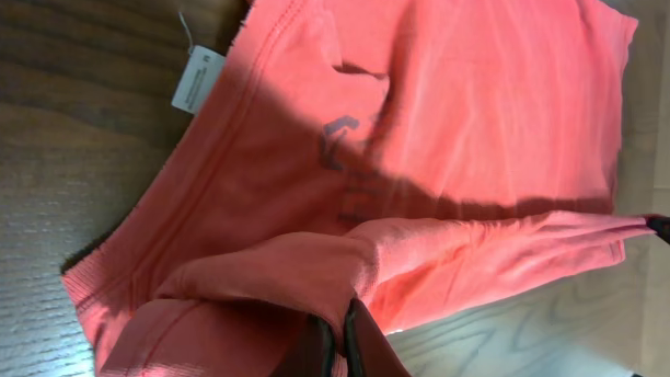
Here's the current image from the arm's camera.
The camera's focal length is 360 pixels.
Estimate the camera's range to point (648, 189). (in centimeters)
69.8
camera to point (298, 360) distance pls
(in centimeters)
6.2
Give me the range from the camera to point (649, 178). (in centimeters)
69.2
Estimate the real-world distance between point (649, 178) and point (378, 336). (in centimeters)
88.0
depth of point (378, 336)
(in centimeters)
7.0
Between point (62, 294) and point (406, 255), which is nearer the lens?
point (62, 294)
